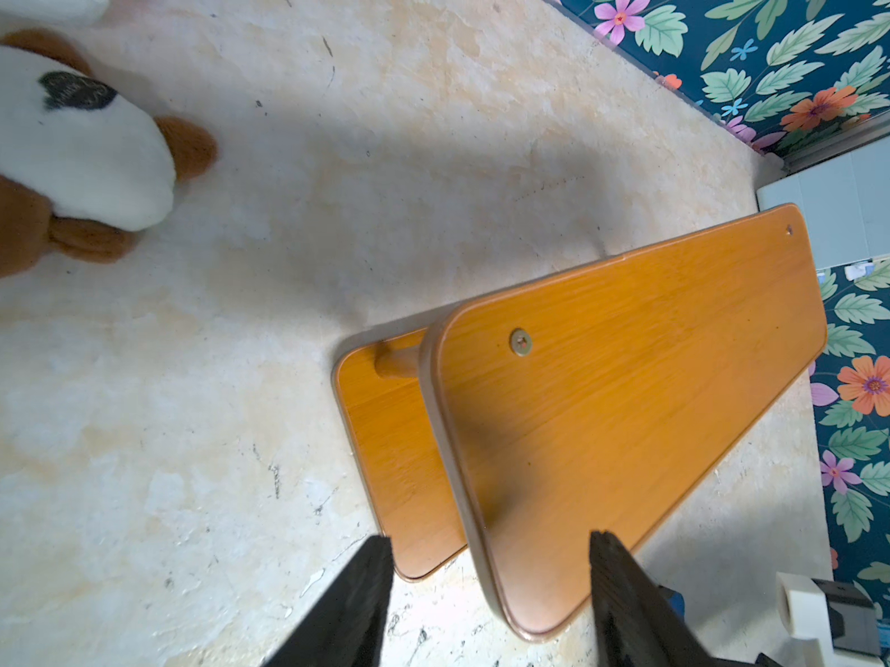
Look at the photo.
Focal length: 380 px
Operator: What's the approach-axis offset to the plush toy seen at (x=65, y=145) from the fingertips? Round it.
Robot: About 4 in.
